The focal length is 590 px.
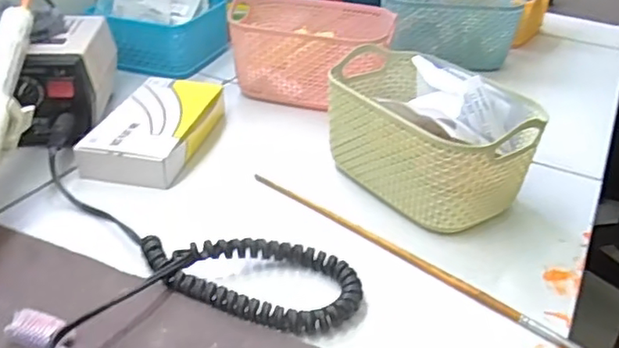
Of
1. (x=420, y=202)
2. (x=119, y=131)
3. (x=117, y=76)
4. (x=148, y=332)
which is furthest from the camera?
(x=117, y=76)

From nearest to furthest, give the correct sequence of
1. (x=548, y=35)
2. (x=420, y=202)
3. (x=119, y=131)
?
(x=420, y=202) → (x=119, y=131) → (x=548, y=35)

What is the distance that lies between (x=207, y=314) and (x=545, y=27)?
0.751 meters

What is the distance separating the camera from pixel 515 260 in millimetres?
421

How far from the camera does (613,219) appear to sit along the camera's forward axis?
983 mm

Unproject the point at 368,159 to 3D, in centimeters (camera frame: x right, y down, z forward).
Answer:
(4.7, -1.1, 46.5)

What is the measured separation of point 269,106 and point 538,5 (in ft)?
1.445

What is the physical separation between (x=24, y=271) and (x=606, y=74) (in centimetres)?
68.4

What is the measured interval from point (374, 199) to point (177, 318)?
18.8cm

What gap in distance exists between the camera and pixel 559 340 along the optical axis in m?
0.357

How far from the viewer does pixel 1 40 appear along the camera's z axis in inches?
17.49

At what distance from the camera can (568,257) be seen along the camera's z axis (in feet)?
1.407

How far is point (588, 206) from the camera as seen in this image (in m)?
0.483

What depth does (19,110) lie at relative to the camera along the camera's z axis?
0.418m

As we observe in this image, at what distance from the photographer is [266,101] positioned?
623mm

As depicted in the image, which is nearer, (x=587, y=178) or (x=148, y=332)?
(x=148, y=332)

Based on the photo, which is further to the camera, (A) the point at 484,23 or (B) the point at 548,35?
(B) the point at 548,35

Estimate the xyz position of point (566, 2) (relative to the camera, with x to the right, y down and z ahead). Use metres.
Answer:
(0.446, -0.298, 1.024)

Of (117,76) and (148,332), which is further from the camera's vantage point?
(117,76)

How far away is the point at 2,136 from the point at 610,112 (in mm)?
588

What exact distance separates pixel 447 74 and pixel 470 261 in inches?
6.83

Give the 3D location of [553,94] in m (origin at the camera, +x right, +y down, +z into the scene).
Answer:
(0.290, -0.095, 0.699)

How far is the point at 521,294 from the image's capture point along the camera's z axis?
39.3 centimetres
